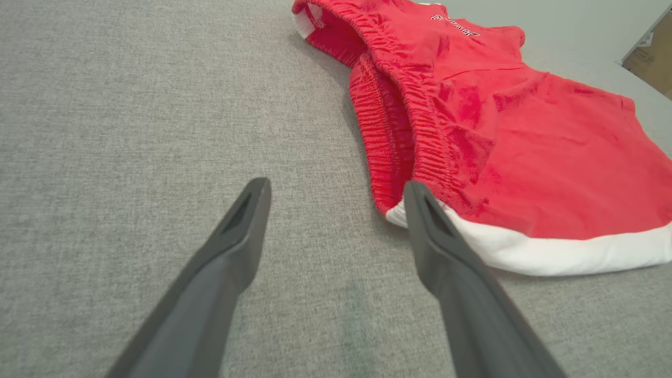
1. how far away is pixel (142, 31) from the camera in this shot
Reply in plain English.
Its depth is about 0.196m.
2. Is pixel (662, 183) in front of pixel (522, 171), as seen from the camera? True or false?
False
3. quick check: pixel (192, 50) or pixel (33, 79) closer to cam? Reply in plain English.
Pixel (33, 79) is closest.
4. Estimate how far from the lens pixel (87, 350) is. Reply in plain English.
0.097m, roughly.
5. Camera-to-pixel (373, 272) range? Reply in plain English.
Estimated at 0.143m.
